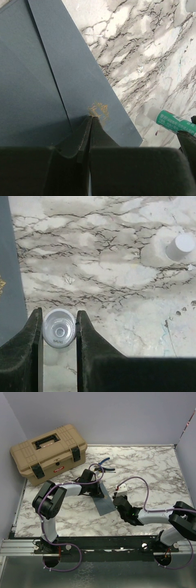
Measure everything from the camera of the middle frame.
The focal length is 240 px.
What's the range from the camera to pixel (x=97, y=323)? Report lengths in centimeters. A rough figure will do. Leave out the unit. 21
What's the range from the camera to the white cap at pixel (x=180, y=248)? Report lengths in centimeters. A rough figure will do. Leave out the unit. 23
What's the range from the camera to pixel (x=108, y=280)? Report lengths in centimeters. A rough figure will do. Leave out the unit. 23
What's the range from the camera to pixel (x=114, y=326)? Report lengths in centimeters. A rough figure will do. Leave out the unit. 22
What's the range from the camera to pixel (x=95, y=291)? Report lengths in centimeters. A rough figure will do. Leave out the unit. 22
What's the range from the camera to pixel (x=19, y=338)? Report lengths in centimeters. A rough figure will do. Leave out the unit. 10
